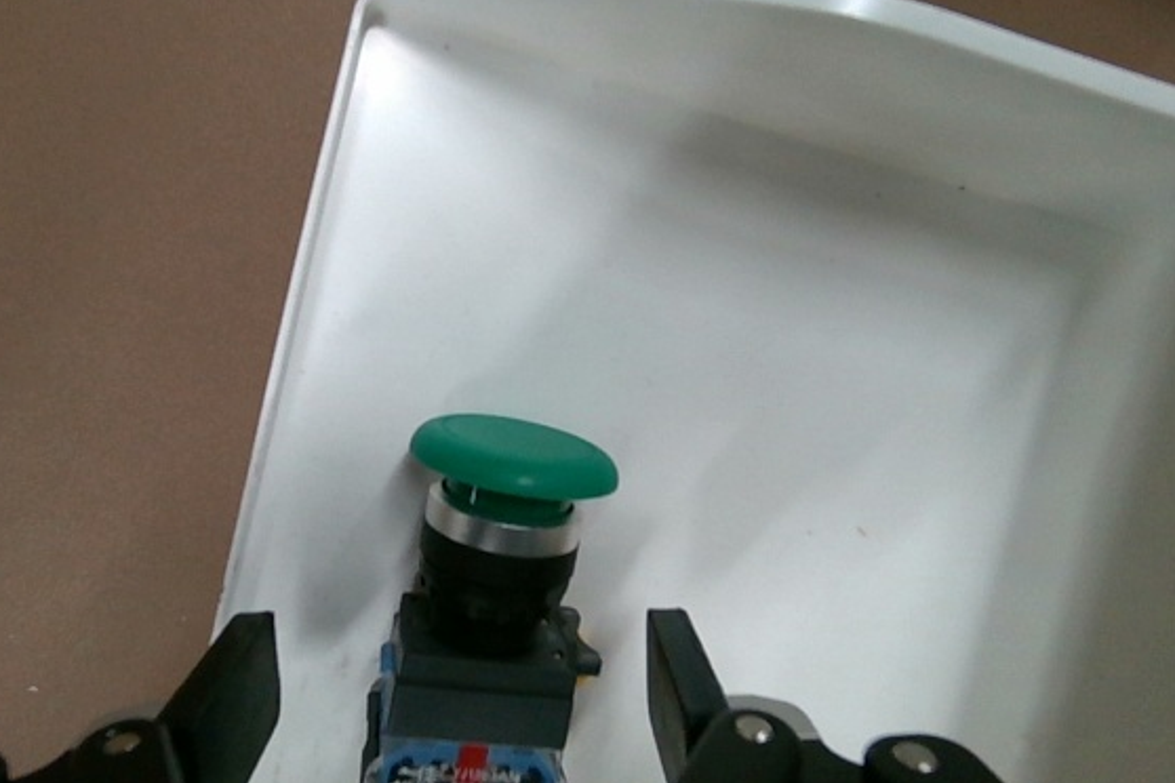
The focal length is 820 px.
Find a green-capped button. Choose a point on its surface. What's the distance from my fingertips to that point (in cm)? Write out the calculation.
Where the fingertips would meet: pixel (460, 640), depth ≈ 16.4 cm
Green-capped button: pixel (512, 468), depth ≈ 15.0 cm
Ahead = object depth - fingertip depth = 15.0 - 16.4 = -1.4 cm
Right of the fingertips ≈ 1.0 cm
Down from the fingertips ≈ -3.7 cm
Total distance = sqrt(ahead^2 + right^2 + down^2) = sqrt((-1.4)^2 + 1.0^2 + (-3.7)^2) = 4.1 cm
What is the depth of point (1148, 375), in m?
0.178
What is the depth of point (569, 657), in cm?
15.2
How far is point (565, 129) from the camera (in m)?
0.173
